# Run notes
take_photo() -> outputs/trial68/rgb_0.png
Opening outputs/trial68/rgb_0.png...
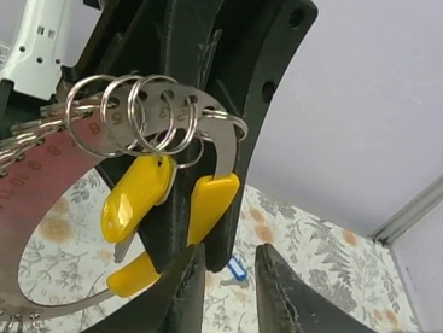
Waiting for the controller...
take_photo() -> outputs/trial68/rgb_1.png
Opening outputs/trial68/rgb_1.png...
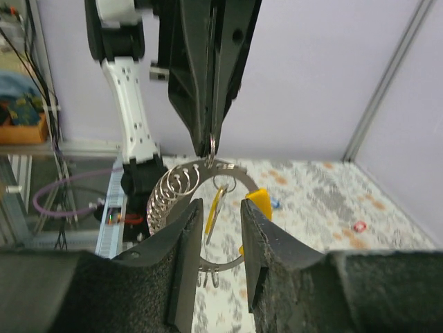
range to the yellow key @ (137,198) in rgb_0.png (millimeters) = 175
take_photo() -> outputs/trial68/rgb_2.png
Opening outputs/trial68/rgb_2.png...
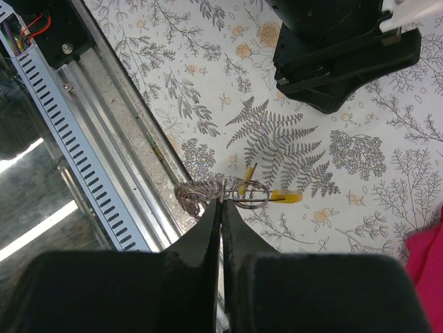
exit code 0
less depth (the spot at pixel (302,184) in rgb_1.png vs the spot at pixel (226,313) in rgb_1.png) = spot at pixel (226,313) in rgb_1.png
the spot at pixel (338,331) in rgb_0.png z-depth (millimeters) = 79
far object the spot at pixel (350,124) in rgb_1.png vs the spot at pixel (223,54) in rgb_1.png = spot at pixel (350,124) in rgb_1.png
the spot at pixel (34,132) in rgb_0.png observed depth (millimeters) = 132
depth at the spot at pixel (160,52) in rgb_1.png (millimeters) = 213
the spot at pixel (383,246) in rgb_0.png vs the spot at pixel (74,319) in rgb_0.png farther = spot at pixel (383,246) in rgb_0.png
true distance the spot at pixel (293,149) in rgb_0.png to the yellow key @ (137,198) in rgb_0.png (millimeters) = 753
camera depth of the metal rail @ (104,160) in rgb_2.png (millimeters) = 359
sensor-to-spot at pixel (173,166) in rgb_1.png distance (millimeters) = 802
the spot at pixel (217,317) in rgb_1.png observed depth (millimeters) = 459
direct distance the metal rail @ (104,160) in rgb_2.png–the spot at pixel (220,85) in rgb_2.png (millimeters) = 181
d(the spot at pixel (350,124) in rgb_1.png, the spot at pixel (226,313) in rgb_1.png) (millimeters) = 809
